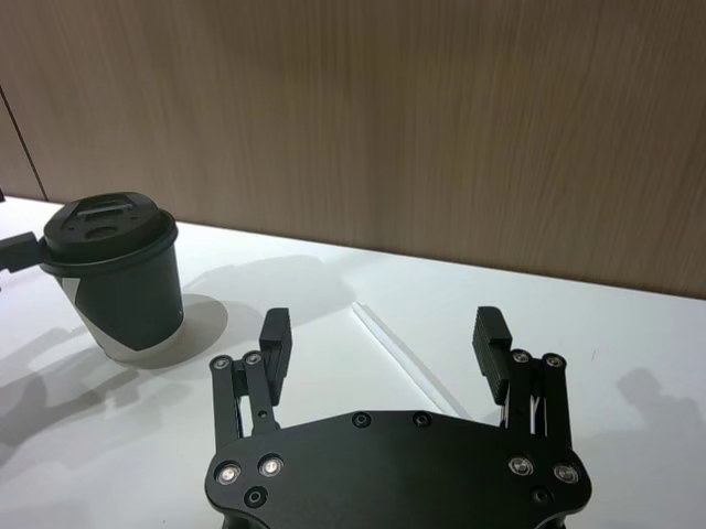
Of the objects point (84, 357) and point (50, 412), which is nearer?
point (50, 412)

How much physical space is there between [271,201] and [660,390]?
38.7 cm

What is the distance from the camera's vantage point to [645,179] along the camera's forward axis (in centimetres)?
34.2

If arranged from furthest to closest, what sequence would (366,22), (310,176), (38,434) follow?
(310,176), (366,22), (38,434)

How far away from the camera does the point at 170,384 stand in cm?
30.4

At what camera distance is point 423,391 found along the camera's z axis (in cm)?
31.1

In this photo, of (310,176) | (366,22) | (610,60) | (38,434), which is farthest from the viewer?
(310,176)

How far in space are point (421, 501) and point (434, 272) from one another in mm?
336

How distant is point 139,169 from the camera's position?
0.513 metres

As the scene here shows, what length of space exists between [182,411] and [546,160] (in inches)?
13.33

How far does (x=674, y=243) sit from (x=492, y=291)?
0.152 m

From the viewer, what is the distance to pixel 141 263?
284mm

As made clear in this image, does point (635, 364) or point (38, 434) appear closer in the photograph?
point (38, 434)

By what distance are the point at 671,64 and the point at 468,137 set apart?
14.7 centimetres

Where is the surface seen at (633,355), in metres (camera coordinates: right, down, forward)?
(0.223, 0.074, 0.343)

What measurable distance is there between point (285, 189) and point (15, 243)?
25.6cm

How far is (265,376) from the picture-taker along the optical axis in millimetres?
149

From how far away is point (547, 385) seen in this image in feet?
0.474

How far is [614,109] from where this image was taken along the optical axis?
326 mm

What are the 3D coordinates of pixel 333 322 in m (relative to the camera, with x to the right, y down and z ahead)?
(-0.018, 0.049, 0.365)

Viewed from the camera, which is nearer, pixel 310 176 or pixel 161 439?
pixel 161 439

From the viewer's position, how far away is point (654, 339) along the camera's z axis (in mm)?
356

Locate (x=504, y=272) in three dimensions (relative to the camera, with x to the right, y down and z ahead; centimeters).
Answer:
(14.6, 0.9, 42.2)
